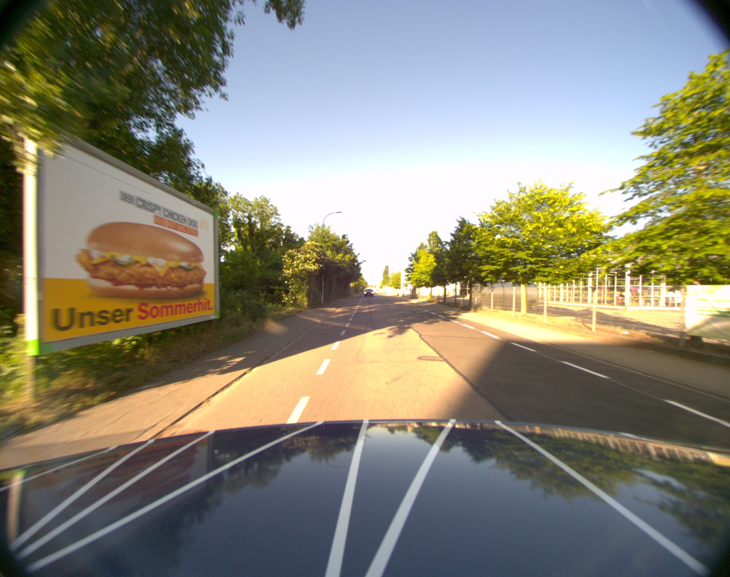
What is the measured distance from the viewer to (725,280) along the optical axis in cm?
636

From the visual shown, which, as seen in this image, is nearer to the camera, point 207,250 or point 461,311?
point 207,250

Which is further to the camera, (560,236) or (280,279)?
(280,279)

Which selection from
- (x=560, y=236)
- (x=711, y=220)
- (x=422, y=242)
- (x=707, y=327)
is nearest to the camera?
(x=707, y=327)

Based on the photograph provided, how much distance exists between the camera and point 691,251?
20.2 feet

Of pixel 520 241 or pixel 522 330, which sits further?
pixel 520 241

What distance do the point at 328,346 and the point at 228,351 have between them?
2.68 metres

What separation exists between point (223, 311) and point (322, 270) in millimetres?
13485

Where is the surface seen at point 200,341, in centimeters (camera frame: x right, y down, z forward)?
(-409, 122, 630)

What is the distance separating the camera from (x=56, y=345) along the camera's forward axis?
3.31 m

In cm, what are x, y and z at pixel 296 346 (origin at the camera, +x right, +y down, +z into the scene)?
(-214, 170, 788)

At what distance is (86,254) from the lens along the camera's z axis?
3648 mm

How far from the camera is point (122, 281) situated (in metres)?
4.20

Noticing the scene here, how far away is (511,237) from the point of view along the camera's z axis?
518 inches

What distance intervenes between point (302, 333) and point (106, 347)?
625 centimetres

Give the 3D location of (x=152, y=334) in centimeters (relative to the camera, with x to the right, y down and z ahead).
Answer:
(-395, 80, 472)

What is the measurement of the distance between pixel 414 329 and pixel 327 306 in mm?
13640

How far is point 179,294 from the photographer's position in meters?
5.49

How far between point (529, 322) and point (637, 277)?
515cm

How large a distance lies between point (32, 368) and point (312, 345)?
5.37m

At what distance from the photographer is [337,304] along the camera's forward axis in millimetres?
25354

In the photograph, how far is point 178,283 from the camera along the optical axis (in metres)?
5.46

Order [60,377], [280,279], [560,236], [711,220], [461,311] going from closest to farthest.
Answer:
[60,377] < [711,220] < [560,236] < [461,311] < [280,279]
